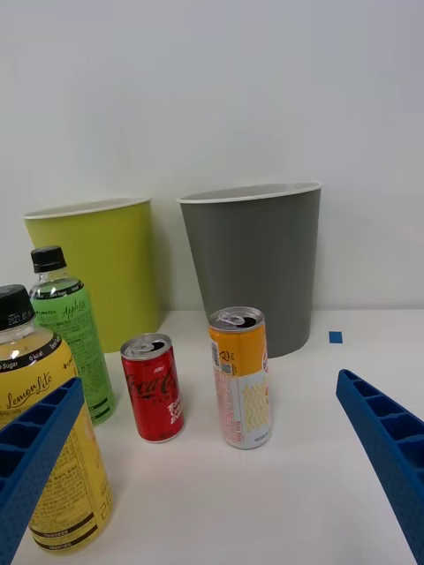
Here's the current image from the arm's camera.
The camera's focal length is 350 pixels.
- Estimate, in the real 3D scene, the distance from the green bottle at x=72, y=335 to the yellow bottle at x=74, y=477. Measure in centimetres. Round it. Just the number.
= 15
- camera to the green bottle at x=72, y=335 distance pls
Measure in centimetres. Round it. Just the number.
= 36
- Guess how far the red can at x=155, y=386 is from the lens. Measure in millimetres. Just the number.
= 333
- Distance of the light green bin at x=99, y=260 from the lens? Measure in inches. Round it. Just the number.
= 20
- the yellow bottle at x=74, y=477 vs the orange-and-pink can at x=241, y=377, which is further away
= orange-and-pink can
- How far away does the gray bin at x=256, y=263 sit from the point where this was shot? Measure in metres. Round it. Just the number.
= 0.44
